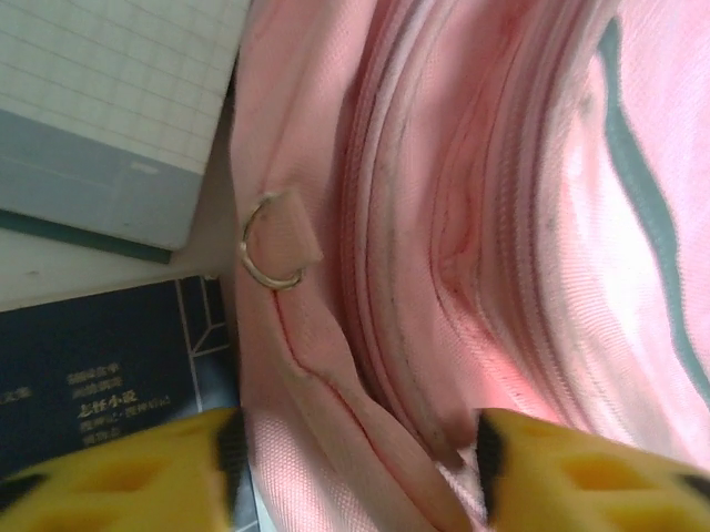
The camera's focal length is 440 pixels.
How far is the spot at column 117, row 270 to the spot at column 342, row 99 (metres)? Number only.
0.063
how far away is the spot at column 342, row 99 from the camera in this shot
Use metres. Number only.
0.094
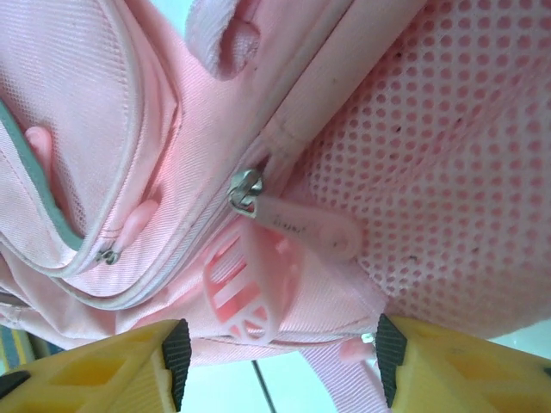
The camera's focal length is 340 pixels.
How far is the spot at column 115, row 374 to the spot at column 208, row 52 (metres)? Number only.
0.077
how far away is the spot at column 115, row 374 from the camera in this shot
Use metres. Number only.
0.064
